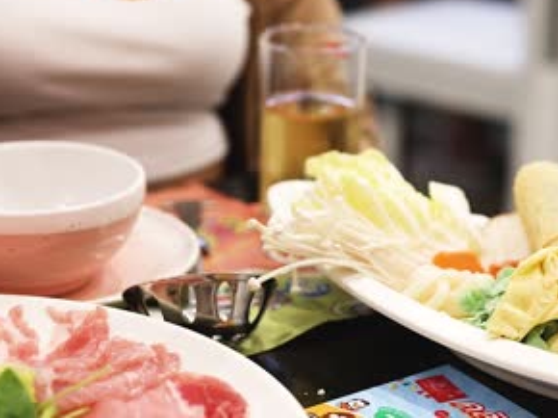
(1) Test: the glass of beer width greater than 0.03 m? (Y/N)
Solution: Y.
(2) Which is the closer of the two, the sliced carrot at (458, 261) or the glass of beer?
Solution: The sliced carrot.
